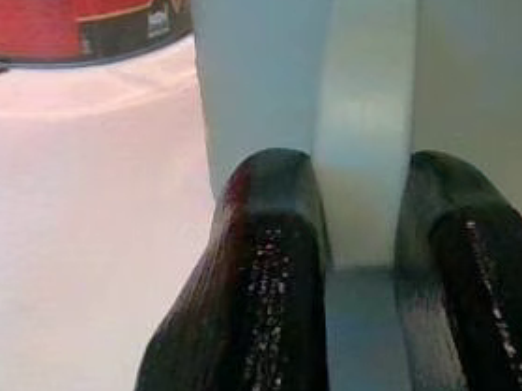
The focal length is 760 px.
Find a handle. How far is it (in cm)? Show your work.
Position in the image: (367, 72)
Edge pixels: (318, 118), (411, 128)
Size in pixels = √((411 - 318)² + (128 - 118)²) = 94 px
Physical size ≈ 1.1 cm
Distance = focal length · physical size / size in pixels = 760 · 1.1 / 94 = 8.9 cm
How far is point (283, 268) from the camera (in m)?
0.069
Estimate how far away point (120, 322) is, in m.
0.143
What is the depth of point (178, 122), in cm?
19.6
